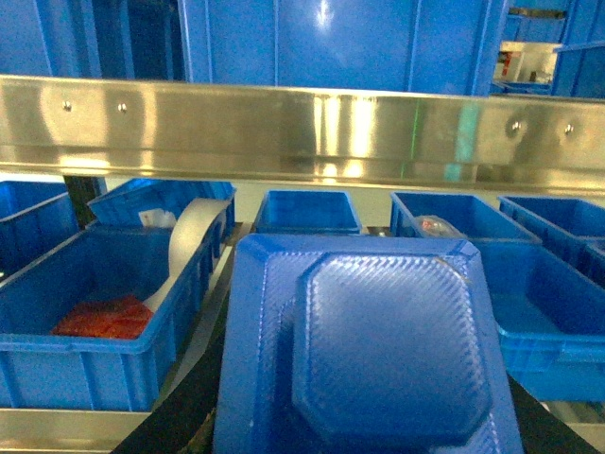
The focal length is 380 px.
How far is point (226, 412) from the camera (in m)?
0.061
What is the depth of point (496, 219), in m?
1.320
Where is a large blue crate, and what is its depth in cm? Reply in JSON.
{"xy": [362, 349], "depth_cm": 6.0}
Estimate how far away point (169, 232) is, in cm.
103.9
